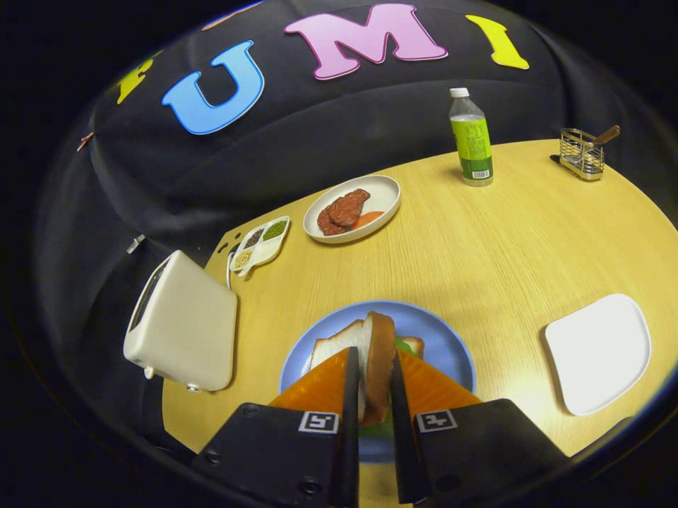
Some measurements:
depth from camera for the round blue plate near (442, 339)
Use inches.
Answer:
7.4
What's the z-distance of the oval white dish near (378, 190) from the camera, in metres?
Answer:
0.459
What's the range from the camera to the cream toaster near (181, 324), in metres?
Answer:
0.232
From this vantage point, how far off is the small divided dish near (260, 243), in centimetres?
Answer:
49.3
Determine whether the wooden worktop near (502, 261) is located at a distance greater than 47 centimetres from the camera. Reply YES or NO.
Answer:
NO
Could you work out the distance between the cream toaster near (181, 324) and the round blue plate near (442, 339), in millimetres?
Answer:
305
